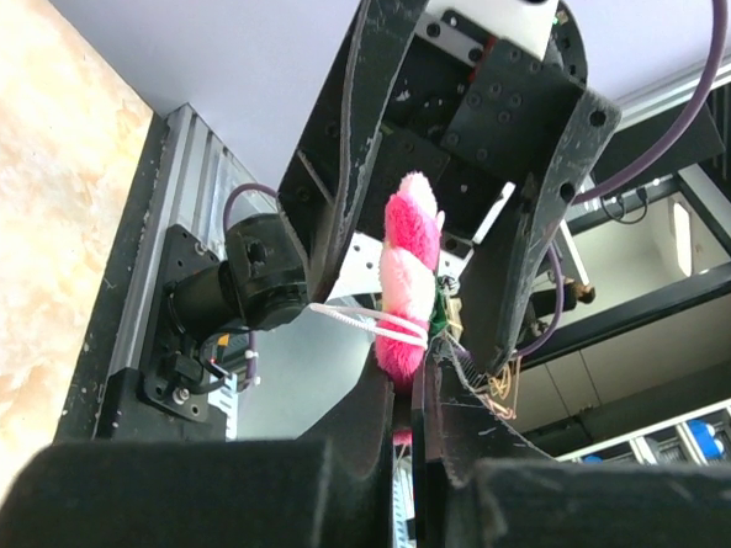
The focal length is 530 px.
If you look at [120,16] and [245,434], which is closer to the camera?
[245,434]

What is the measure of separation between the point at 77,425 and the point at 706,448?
12.037ft

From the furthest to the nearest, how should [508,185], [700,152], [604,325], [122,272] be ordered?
1. [604,325]
2. [700,152]
3. [122,272]
4. [508,185]

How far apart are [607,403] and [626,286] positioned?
0.96 metres

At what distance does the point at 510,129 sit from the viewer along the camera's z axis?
22.4cm

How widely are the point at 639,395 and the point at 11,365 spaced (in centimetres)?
447.8

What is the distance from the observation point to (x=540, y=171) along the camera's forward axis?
0.706ft

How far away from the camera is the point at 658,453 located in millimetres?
3277

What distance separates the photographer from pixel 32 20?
50.0 cm

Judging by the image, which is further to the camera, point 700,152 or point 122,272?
point 700,152

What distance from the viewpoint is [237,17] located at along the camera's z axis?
2.046 ft

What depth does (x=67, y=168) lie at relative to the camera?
46.3cm

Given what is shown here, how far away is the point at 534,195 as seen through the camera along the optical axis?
21.1 centimetres

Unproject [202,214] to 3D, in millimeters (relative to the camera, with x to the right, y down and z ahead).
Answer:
(-181, -67, 620)

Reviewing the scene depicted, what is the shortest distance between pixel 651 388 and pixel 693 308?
725 millimetres

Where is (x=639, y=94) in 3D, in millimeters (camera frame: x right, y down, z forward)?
(393, -259, 731)

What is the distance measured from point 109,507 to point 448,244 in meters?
0.23

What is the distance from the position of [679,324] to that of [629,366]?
489 millimetres

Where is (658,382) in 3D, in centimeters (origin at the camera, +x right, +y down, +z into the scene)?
(230.5, 85.2, 395.8)

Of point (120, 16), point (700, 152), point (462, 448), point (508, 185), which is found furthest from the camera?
point (700, 152)

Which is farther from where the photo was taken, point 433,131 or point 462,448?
point 433,131

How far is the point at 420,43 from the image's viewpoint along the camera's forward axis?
8.54 inches

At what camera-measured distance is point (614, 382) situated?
13.108 ft
